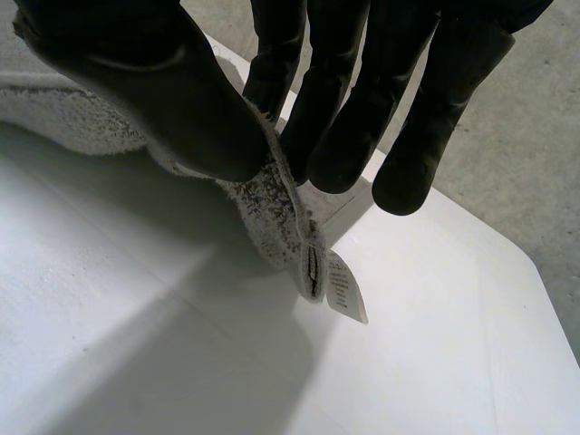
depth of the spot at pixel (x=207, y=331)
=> 0.193m.
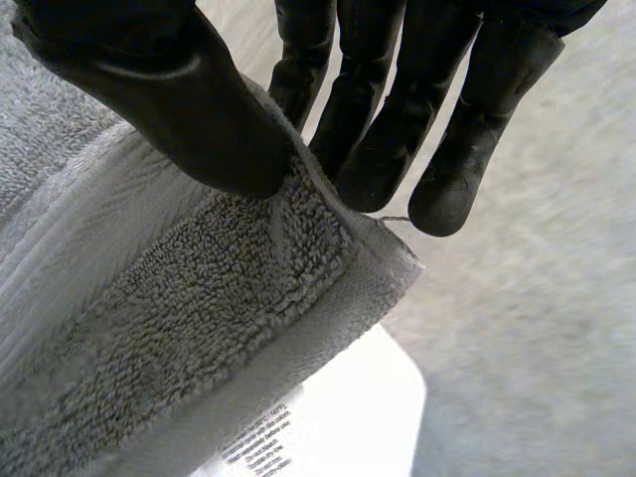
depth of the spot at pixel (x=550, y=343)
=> 0.645m.
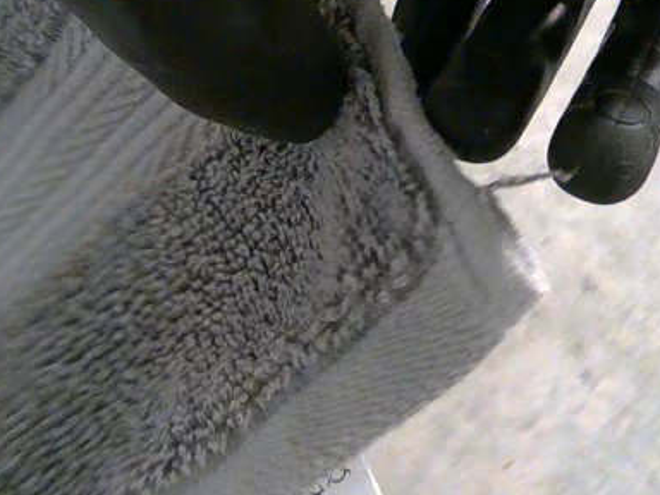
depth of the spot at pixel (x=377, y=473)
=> 0.562m.
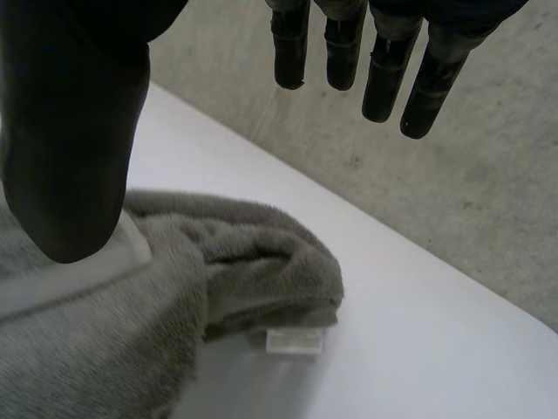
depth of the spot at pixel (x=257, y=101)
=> 0.691m.
